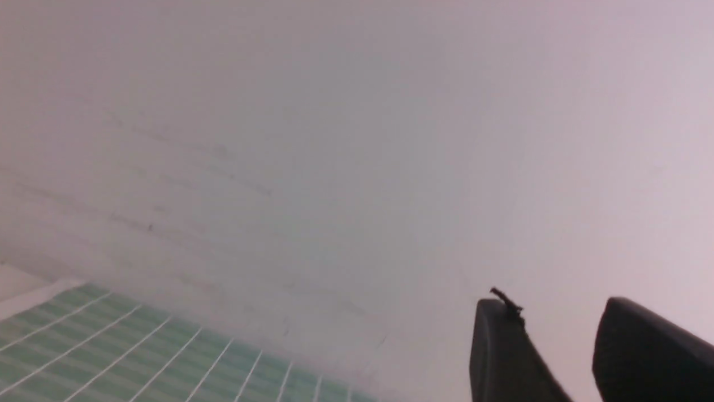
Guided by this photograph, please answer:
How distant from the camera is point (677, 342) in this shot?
95 mm

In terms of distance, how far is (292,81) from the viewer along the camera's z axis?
63.1cm

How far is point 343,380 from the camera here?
72.1 centimetres

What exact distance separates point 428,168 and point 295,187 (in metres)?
0.17

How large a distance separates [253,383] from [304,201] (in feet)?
0.77

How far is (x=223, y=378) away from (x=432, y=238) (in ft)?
1.03

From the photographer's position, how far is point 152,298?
2.311ft

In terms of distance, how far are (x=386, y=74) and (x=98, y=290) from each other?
1.610 ft

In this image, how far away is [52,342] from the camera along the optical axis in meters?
0.55

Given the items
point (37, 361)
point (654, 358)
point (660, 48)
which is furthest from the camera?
point (660, 48)

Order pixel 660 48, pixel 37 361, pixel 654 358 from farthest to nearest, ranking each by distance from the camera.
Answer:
1. pixel 660 48
2. pixel 37 361
3. pixel 654 358

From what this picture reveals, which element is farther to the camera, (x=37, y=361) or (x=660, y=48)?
(x=660, y=48)

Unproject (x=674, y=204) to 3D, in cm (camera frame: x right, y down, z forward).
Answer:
(40.6, 0.4, 65.5)

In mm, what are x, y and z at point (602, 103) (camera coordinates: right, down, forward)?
(298, -119, 622)

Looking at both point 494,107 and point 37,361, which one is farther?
point 494,107

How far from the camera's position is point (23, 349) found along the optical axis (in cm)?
51.5

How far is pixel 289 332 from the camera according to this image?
27.98 inches

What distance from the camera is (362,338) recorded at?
71.1cm

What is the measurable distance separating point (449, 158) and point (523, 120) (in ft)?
0.33

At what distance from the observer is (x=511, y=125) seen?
63.3cm

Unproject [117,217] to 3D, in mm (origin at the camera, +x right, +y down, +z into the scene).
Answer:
(-319, 22, 683)

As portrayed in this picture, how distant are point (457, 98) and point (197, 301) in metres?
0.44

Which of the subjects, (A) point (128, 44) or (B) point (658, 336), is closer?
(B) point (658, 336)
